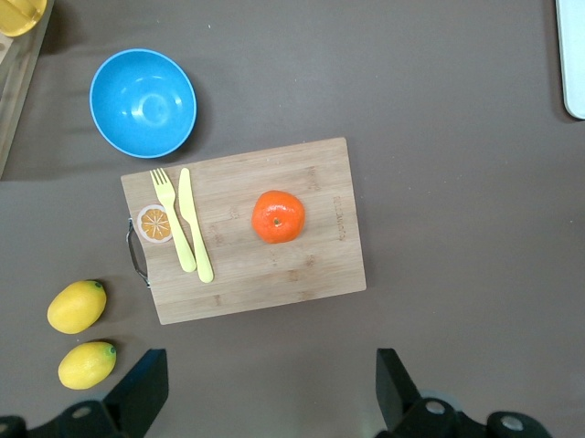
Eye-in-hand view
Q: how far behind point (x=96, y=421), depth-wise, is point (x=540, y=308)?
A: 488 millimeters.
Q: What's the spatial distance between point (x=470, y=91) and point (x=540, y=308)?
A: 377 millimeters.
Q: What's the distance from my viewpoint to point (x=470, y=91)?
A: 519 millimeters.
Q: In this picture, how far from the camera is point (x=418, y=330)?
A: 585 millimeters.
